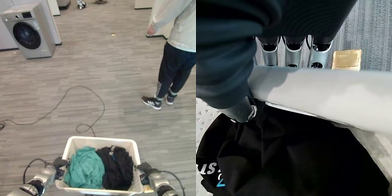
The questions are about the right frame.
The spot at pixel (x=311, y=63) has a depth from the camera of 14.0 centimetres.
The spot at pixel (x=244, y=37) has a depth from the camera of 5.1 centimetres.
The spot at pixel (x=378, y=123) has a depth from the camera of 7.7 centimetres.
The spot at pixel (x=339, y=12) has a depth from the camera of 6.6 centimetres.
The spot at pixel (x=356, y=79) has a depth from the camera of 8.4 centimetres.
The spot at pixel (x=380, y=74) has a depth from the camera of 8.6 centimetres.
